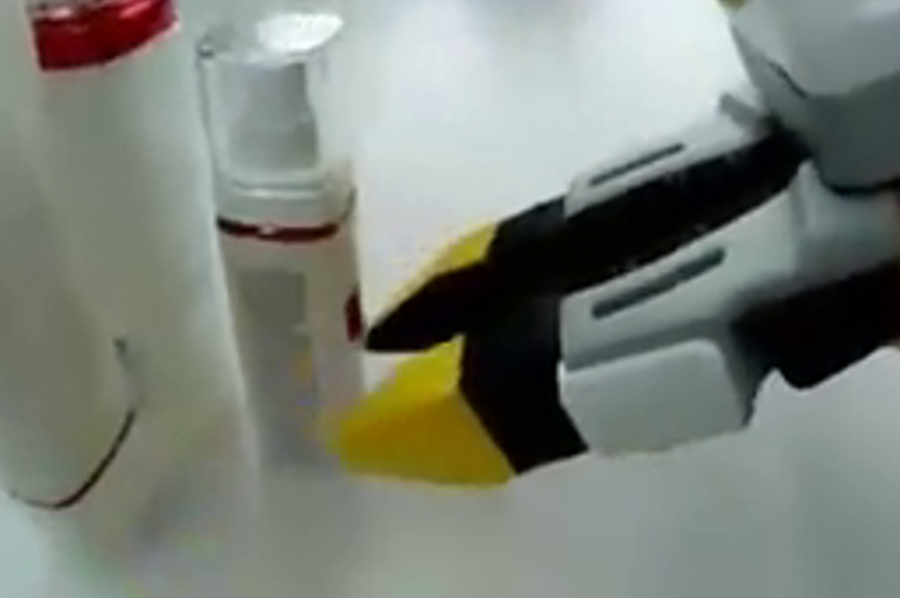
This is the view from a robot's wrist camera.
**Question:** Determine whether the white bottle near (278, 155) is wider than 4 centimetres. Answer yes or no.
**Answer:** no

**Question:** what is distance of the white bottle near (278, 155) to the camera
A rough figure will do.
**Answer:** 15 centimetres

